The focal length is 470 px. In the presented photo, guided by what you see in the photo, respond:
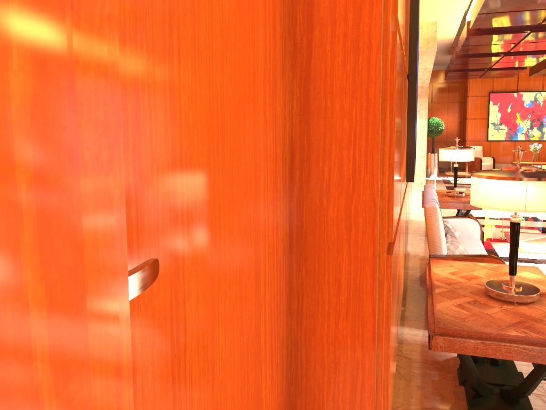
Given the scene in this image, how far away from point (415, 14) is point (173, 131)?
2.85 metres

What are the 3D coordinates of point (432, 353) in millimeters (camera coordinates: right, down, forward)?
(1079, 1131, 3203)

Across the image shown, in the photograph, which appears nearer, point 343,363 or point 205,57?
point 205,57

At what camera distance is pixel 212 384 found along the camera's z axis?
1.12m

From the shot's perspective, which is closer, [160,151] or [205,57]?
[160,151]

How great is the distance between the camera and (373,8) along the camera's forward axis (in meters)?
1.59

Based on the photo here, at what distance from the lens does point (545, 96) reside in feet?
53.7

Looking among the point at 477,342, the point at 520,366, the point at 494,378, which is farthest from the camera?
the point at 520,366

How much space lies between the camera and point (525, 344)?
2.04m

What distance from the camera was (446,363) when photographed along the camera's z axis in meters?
3.05

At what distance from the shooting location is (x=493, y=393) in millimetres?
2524

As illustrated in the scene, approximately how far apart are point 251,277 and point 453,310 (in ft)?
4.64

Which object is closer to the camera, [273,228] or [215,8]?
[215,8]

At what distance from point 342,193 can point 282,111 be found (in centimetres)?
36

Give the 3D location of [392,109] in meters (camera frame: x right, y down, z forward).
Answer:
(0.43, -0.27, 1.68)

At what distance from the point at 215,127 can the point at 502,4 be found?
22.9ft

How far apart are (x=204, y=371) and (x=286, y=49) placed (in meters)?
1.09

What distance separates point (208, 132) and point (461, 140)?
20.0 m

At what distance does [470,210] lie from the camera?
20.3 ft

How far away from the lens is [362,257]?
5.54 feet

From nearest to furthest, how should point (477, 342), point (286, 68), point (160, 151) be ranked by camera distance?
point (160, 151), point (286, 68), point (477, 342)

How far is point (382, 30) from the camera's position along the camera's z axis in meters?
1.61

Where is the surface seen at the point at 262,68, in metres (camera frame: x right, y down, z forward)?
(-0.03, -0.35, 1.41)
